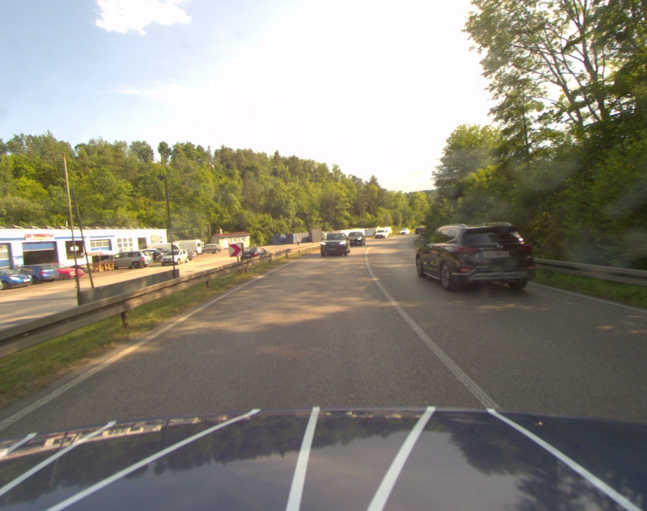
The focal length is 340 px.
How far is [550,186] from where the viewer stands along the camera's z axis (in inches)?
579

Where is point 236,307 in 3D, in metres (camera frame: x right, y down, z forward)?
(-2.07, 1.22, 8.03)

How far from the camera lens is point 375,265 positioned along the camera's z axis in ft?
55.9

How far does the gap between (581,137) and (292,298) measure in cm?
1698

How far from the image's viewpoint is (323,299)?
348 inches

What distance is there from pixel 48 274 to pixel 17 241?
642cm

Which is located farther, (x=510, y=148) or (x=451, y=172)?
(x=451, y=172)

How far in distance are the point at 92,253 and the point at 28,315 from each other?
80.7 feet

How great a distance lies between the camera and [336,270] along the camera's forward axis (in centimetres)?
1520

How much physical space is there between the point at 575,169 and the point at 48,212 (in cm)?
8003

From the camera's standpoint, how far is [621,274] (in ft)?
26.8

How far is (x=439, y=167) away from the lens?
133 ft

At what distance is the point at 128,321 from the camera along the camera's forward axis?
6.02 metres

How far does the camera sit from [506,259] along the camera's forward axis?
630cm

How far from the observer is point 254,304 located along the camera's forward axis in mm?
8438

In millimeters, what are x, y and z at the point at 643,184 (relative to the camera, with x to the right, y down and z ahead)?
(7320, -1645, 7871)

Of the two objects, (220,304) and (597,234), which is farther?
(597,234)

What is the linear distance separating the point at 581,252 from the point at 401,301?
17.9ft

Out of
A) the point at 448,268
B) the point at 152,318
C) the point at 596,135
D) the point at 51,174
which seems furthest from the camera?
the point at 51,174

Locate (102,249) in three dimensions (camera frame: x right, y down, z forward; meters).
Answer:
(-25.27, -0.75, 38.19)

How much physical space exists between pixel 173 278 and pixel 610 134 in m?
18.7

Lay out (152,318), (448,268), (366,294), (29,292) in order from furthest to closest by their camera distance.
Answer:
(29,292) > (366,294) > (448,268) > (152,318)

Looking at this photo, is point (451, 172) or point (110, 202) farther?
point (110, 202)
